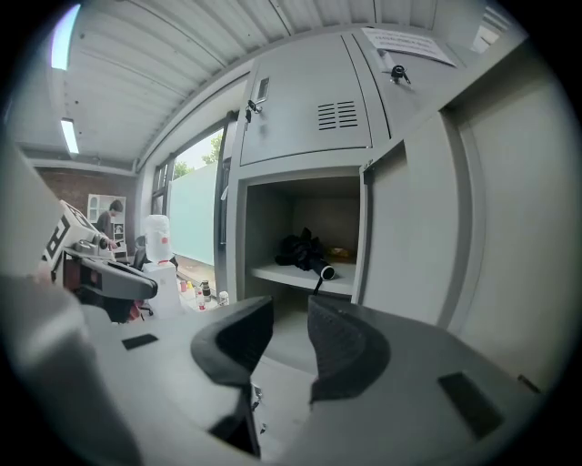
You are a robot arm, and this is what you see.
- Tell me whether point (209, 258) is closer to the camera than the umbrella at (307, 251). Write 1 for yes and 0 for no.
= 0
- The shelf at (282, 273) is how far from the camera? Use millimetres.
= 313
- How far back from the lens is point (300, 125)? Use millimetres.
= 218
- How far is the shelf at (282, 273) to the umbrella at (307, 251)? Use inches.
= 3.3
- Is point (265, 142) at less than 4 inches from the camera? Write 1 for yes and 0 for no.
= 0
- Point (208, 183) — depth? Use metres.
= 1.452
